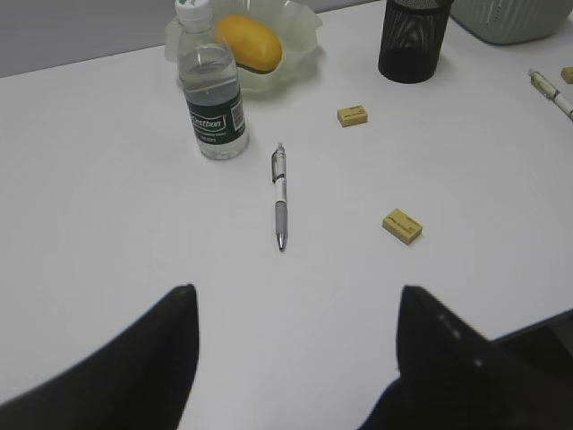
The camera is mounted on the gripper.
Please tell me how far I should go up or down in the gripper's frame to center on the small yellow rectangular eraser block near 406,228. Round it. down 10 cm
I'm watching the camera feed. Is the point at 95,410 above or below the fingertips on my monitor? below
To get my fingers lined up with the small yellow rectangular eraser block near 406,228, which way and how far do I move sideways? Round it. right 11 cm
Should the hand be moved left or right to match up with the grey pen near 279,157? left
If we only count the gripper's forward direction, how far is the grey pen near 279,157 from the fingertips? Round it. about 38 cm
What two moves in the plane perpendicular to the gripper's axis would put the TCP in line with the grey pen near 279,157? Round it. left 1 cm / down 6 cm
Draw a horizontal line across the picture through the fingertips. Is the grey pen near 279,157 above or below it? above
